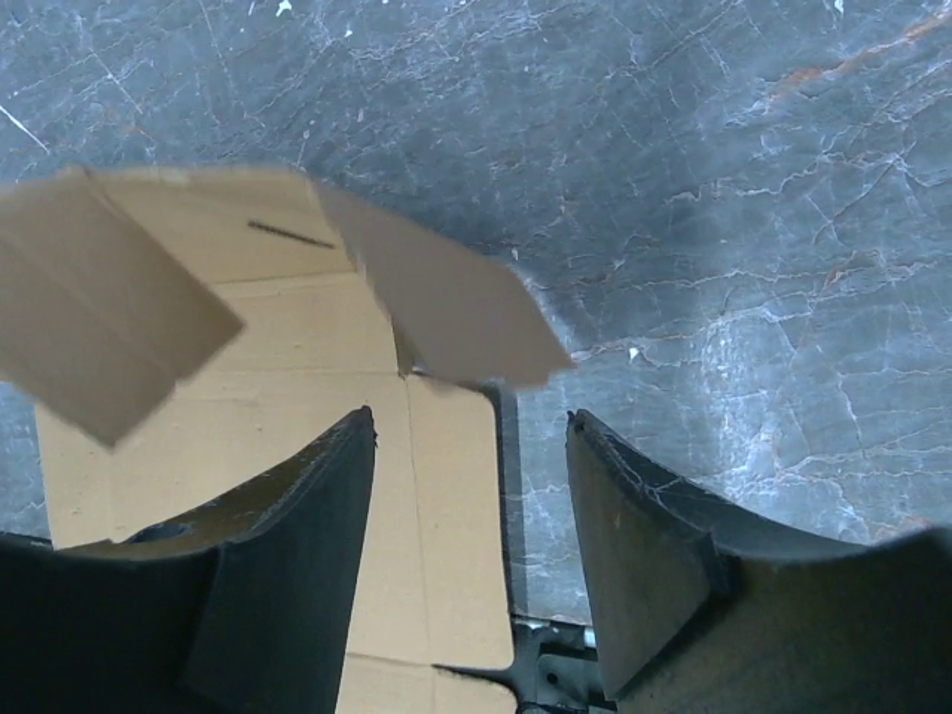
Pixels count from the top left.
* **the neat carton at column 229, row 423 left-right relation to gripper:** left
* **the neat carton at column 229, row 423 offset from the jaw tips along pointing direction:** 124 millimeters
